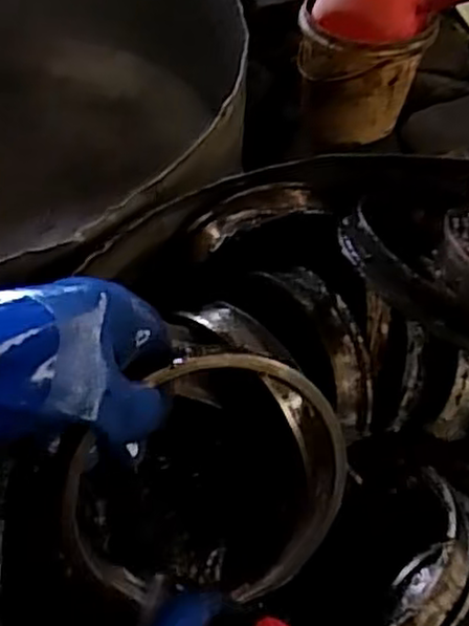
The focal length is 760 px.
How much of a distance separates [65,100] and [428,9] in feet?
1.56

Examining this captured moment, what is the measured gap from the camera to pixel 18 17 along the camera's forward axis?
97.3cm

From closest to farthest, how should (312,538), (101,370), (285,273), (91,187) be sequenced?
1. (101,370)
2. (312,538)
3. (285,273)
4. (91,187)

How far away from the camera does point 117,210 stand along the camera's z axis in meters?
0.59

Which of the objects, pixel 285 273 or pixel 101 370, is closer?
pixel 101 370

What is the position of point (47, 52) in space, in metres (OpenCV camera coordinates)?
(-0.252, -0.350, 0.999)

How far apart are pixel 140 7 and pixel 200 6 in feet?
0.26

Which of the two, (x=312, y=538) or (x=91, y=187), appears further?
(x=91, y=187)

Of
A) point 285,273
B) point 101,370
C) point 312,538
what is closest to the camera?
point 101,370

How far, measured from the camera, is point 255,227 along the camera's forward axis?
59.4cm

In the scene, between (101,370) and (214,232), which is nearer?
(101,370)

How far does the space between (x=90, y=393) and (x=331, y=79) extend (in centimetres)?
75.9

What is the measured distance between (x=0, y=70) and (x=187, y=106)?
271 mm

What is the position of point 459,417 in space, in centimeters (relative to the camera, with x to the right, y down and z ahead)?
(16.0, 7.5, 57.4)

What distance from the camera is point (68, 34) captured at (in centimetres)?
98.5

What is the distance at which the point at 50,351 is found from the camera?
367 millimetres

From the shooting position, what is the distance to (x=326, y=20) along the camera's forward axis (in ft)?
3.27

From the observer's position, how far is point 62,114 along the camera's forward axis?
3.254 ft

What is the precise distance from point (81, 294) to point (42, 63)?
0.71 meters

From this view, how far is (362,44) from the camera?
3.161 ft

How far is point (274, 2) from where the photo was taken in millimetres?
1204

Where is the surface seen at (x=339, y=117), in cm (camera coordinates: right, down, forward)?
(14.7, -27.9, 110.8)

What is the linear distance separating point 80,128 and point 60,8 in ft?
0.51
